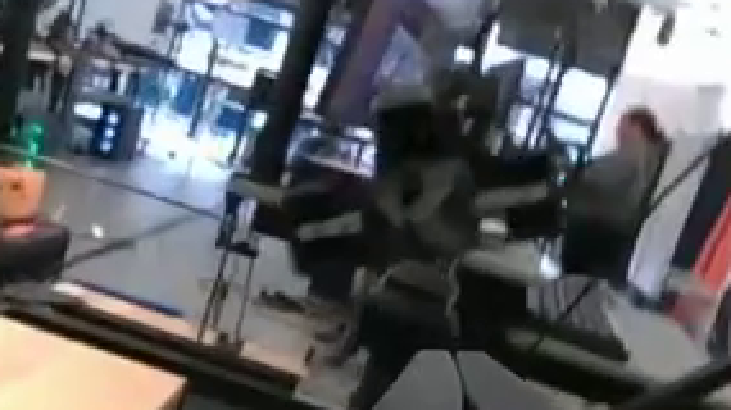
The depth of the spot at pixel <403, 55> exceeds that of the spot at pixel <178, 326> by 0.30 meters.
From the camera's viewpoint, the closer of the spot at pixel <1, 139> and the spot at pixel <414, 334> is the spot at pixel <414, 334>.
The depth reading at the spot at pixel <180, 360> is 0.79 meters.
